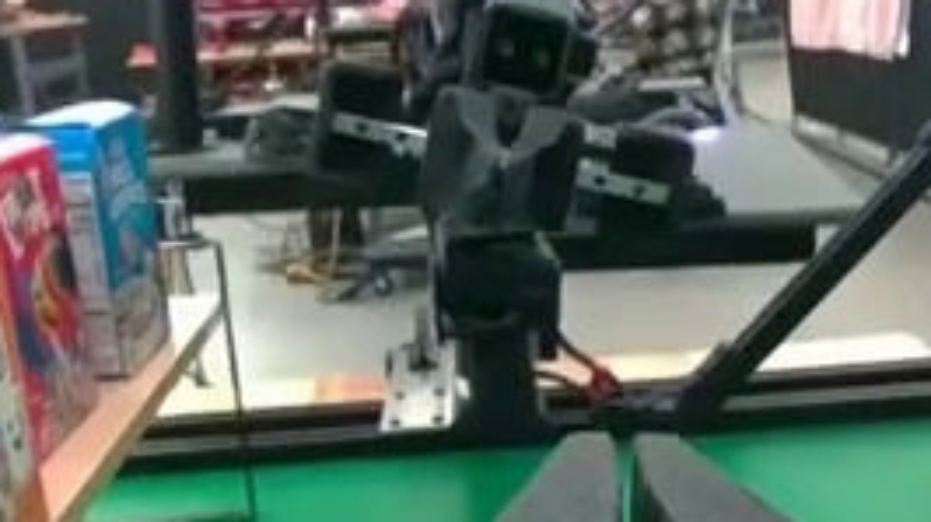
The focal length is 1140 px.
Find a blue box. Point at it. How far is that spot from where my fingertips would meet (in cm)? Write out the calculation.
Where the fingertips would meet: at (626, 482), depth ≈ 11.0 cm
Blue box: at (96, 131), depth ≈ 51.9 cm
Forward = object depth - fingertip depth = 51.9 - 11.0 = 40.9 cm
Right of the fingertips ≈ -20.5 cm
Down from the fingertips ≈ -8.9 cm
Straight-line distance = √(forward² + right² + down²) = √(40.9² + (-20.5)² + (-8.9)²) = 46.6 cm
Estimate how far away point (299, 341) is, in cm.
348.7
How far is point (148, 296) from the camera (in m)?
0.570
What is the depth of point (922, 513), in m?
0.670
